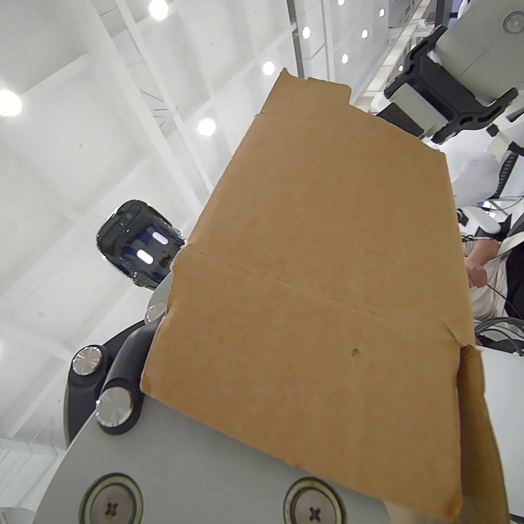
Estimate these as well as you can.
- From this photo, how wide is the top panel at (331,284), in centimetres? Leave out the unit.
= 7.9
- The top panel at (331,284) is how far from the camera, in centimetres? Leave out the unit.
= 7.1
